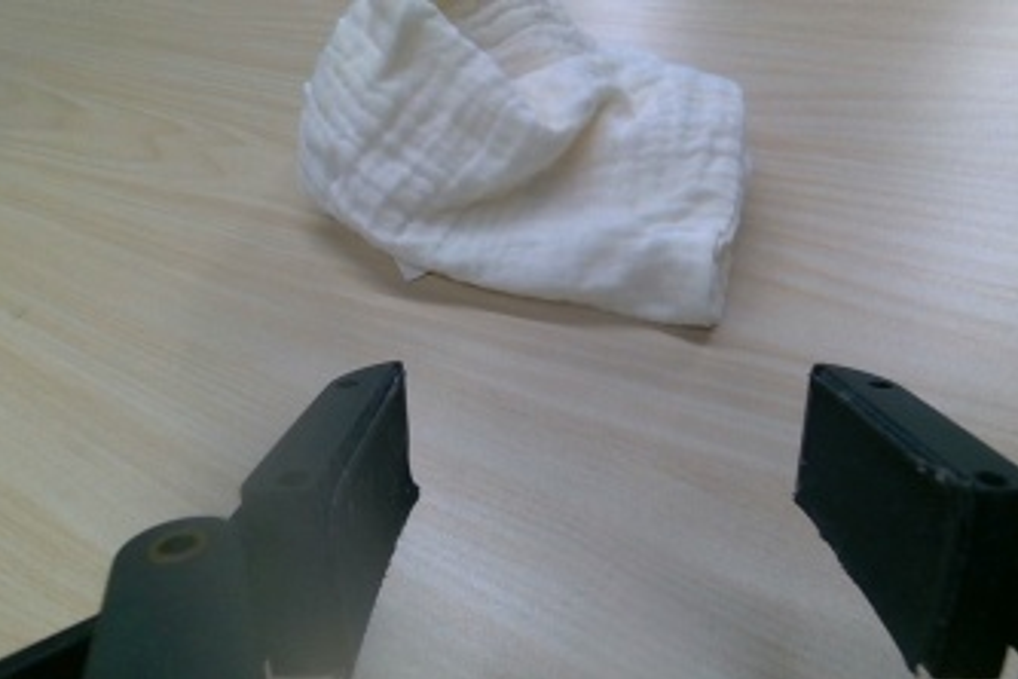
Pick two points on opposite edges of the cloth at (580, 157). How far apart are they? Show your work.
Actual size ~ 14.4 cm
Opposite edges: (304, 107), (743, 187)
Size in the image = sqrt((743 - 304)**2 + (187 - 107)**2) = 446 px
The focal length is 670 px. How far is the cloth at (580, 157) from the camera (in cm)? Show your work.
Depth = focal length * actual size / size in the image = 670 * 14.4 / 446 = 21.6 cm
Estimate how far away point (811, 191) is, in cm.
21.0
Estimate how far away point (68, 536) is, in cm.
15.6
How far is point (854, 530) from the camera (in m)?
0.086
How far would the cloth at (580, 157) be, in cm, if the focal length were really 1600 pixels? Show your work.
Depth = focal length * actual size / size in the image = 1600 * 14.4 / 446 = 51.7 cm
